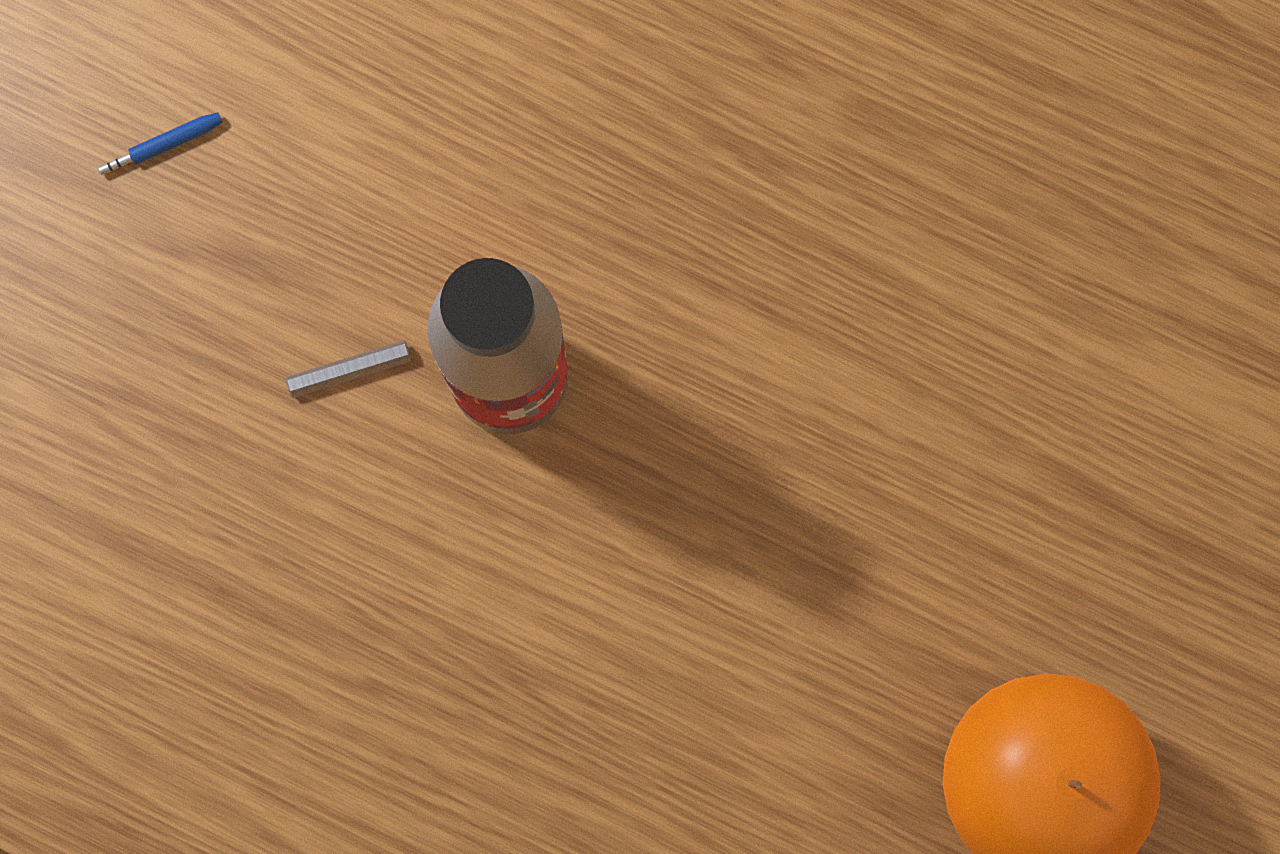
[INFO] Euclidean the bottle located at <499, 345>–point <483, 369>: 1.1 in
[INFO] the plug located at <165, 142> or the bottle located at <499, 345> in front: The bottle
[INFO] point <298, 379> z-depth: 31.6 in
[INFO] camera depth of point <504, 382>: 27.8 in
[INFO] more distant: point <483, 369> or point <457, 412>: Point <457, 412>
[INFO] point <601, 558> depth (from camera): 31.6 in
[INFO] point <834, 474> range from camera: 31.8 in
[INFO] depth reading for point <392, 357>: 31.7 in
